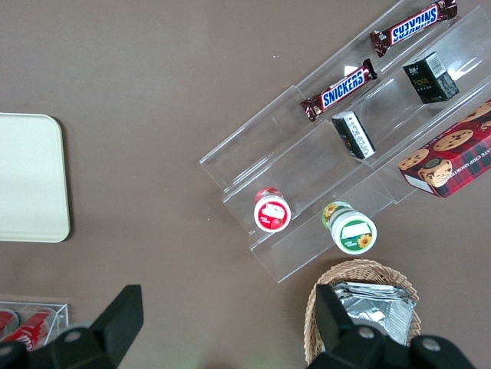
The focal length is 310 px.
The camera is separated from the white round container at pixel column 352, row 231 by 14.6 inches.
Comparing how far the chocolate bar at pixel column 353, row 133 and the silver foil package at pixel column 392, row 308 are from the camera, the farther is the silver foil package.
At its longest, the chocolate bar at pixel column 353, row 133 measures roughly 2.9 inches.
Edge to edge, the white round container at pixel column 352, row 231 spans 1.9 inches.
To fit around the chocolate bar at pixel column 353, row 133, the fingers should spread 1.4 inches.
